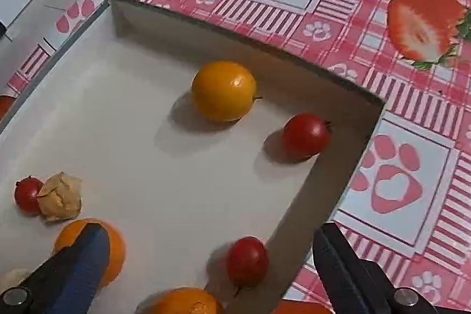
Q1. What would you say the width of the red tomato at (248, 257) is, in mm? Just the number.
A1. 20

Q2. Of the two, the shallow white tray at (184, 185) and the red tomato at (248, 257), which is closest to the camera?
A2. red tomato

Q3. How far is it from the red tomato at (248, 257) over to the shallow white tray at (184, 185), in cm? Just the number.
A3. 6.0

